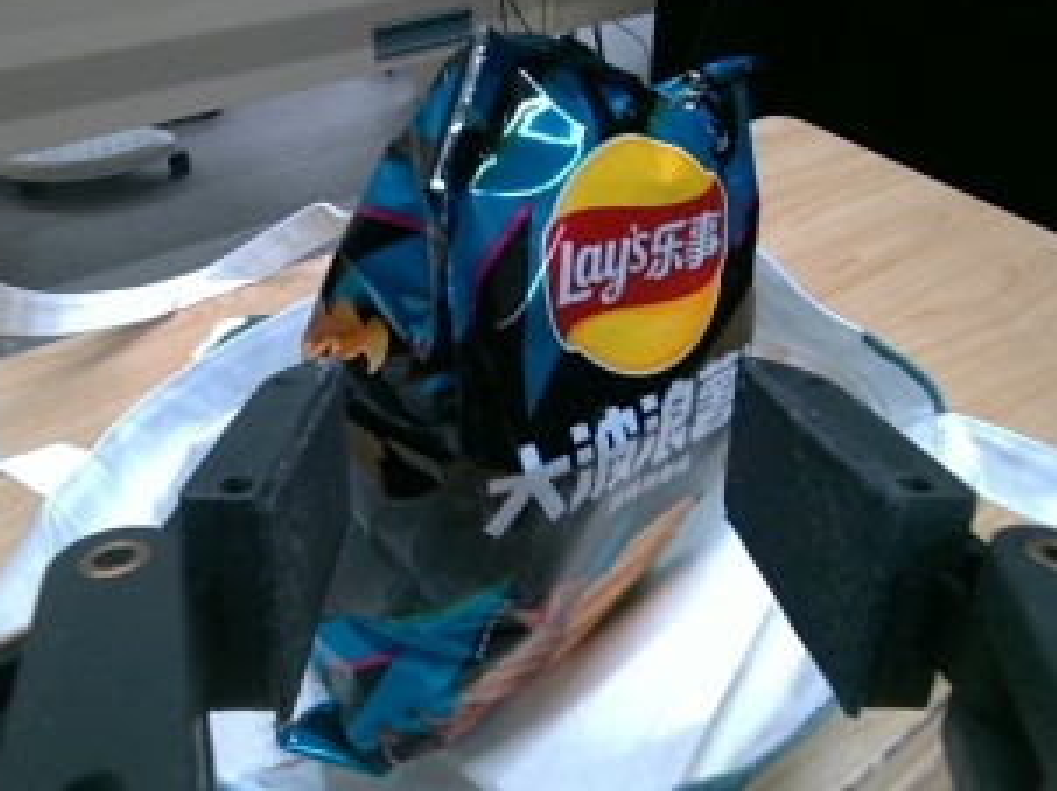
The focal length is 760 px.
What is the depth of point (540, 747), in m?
0.210
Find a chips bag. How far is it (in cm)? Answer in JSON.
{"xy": [537, 309], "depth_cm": 16.6}
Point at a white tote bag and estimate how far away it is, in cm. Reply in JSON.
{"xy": [691, 694], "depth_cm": 21.0}
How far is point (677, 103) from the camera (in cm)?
19.3
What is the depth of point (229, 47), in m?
1.322
